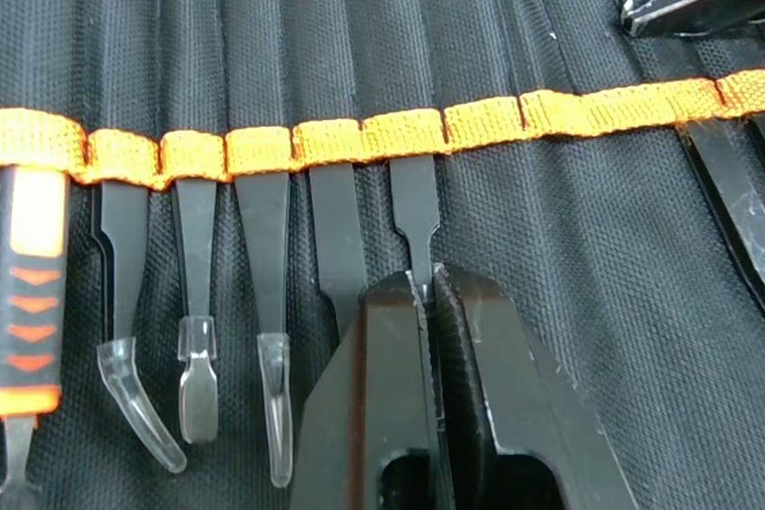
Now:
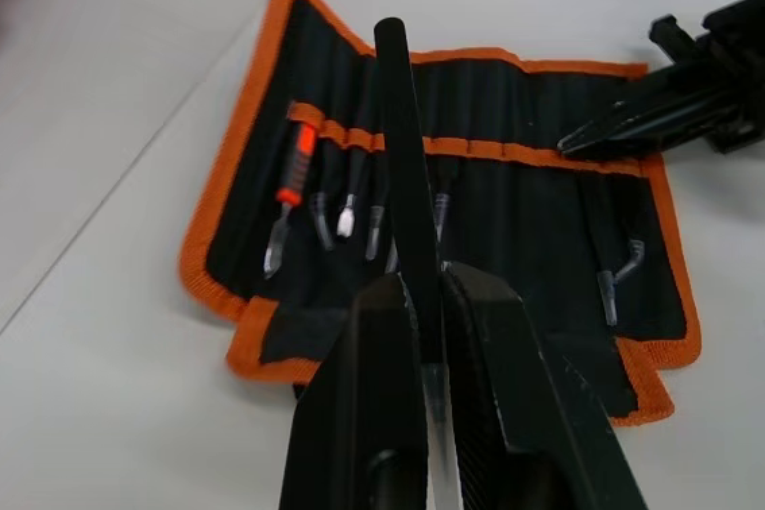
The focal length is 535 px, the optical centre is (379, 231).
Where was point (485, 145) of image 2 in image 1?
[478, 111]
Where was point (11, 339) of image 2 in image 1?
out of view
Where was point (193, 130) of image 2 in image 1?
out of view
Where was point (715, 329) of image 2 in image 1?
out of view
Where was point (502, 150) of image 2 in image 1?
[519, 113]
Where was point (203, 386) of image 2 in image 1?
out of view
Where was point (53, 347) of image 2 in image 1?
out of view
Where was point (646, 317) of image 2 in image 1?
out of view
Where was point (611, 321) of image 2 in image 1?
out of view
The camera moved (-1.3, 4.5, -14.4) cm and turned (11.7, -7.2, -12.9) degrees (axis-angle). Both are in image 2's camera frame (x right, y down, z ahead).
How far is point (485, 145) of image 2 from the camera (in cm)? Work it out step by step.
Same point in image 1: (478, 111)
Lens distortion: small
Corrected for the turn = (478, 111) rotated by (-11.7, 7.2, 12.9) degrees = (559, 252)
Shift in y = 252 - 145 = 107 px
Pixels from centre = 252 - 231 = 21 px
Depth = (focal length * move down - pixels from centre * move ahead) / shift = (535 * 4.5 - 21 * (-14.4)) / 107 = (2407.5 - (-302.4)) / 107 = 2709.9 / 107 = 25.3 cm
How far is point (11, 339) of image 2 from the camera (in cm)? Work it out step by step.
Same point in image 1: out of view, so can't triangulate
Estimated depth ≈ 21.8 cm
